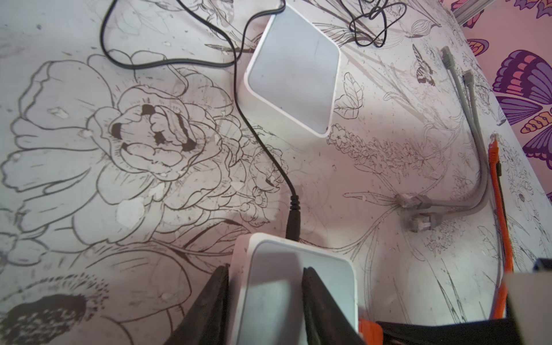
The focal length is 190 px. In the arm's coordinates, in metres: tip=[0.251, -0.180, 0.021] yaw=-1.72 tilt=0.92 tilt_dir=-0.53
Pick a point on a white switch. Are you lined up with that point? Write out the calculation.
White switch: pixel (292, 284)
Spot straight below the gripper: (263, 280)
Gap right in the picture ≈ 0.009 m
Gap up in the picture ≈ -0.002 m
Picture right, in the arm's axes = (cos(yaw), sin(yaw)) = (cos(-1.72), sin(-1.72)) = (-0.149, -0.989)
Picture up, in the arm's axes = (-sin(yaw), cos(yaw)) = (0.989, -0.149)
Move = gap right × picture right + gap up × picture up = 0.009 × (-0.149, -0.989) + (-0.002) × (0.989, -0.149) = (-0.003, -0.009) m
Target = tip + move = (0.251, -0.180) + (-0.003, -0.009) = (0.248, -0.189) m
Length of the move = √((-0.003)² + (-0.009)²) = 0.009 m
Lined up (within 0.02 m)? 0.009 < 0.02, so yes
